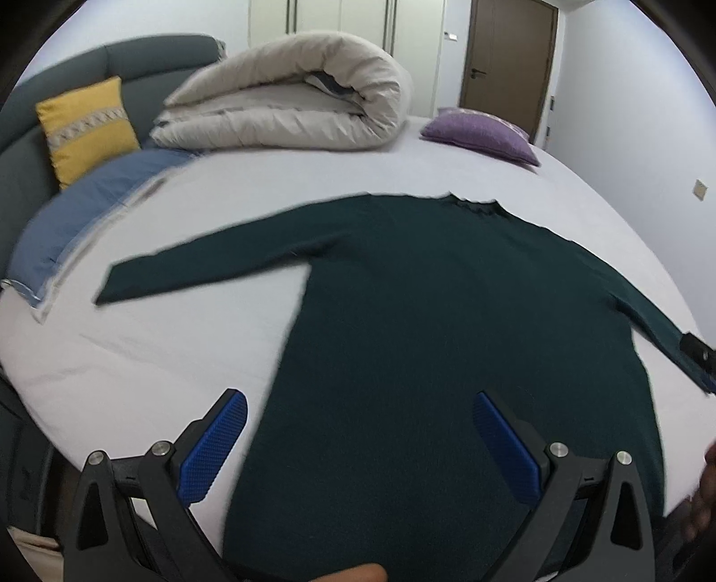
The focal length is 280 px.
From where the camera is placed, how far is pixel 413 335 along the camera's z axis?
0.825ft

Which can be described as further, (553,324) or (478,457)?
(553,324)

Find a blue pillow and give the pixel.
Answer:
(76, 214)

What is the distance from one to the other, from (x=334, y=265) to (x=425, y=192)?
0.294 meters

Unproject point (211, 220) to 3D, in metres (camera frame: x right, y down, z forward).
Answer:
(-0.253, -0.153, 0.407)

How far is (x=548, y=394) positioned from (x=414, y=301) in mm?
169

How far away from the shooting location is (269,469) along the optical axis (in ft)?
0.553

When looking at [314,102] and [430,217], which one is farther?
[314,102]

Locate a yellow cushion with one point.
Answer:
(85,125)

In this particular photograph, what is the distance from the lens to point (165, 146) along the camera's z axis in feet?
2.162

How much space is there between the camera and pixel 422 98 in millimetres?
1825

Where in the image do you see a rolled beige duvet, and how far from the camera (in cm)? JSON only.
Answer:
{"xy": [291, 112], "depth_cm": 60.4}

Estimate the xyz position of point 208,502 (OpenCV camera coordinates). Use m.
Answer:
(-0.114, 0.148, 0.147)

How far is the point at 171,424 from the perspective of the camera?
0.184m

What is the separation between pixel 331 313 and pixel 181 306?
180 millimetres

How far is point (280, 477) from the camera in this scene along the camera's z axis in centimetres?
16.5

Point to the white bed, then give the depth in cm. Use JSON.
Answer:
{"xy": [157, 340], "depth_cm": 24.0}

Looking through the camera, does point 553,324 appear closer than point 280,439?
No

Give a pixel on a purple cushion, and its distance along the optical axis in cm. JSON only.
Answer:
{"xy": [483, 134], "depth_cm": 71.6}

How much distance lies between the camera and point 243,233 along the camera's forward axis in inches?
13.99

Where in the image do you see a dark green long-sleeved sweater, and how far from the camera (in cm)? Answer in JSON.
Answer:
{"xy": [448, 322], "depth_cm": 26.1}

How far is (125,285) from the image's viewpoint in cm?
28.1

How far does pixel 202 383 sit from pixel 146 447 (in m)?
0.086
